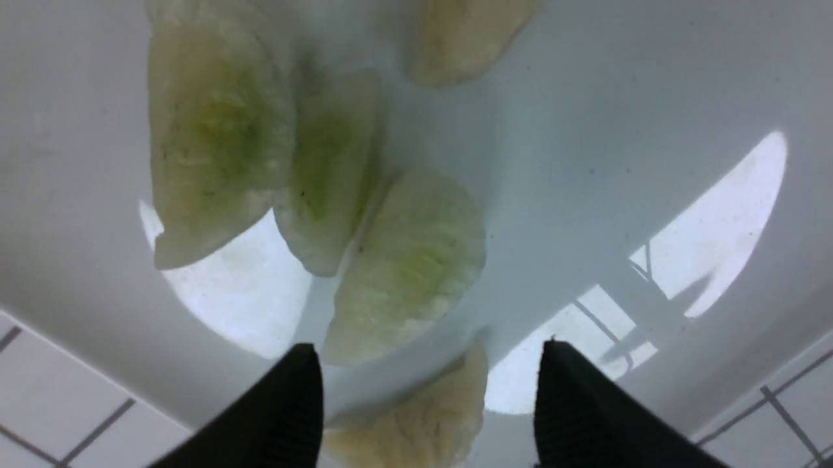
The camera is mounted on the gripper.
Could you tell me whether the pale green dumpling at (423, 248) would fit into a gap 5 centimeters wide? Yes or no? yes
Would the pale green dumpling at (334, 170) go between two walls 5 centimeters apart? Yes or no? yes
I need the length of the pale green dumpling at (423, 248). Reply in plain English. Along its longest axis, the pale green dumpling at (423, 248) measures 5.9 centimeters.
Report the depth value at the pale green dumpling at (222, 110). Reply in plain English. From the lens, the pale green dumpling at (222, 110) is about 13.3 centimeters away.
